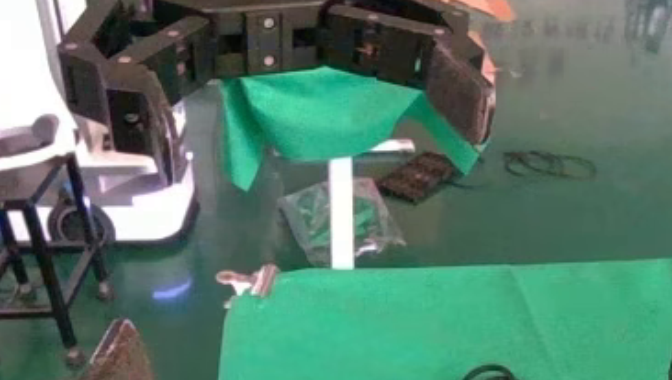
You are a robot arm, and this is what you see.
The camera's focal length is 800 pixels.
### how far is the surface at 414,290 from the surface at 362,290 in real life
5.6 centimeters

### Quick check: how far is the surface at 364,358 from the surface at 656,340?
29.7 centimeters

### what is distance of the surface at 362,290 to the camera
86.8 centimeters

### Which is nearer in depth, the surface at 445,182 or the surface at 478,327?
the surface at 478,327

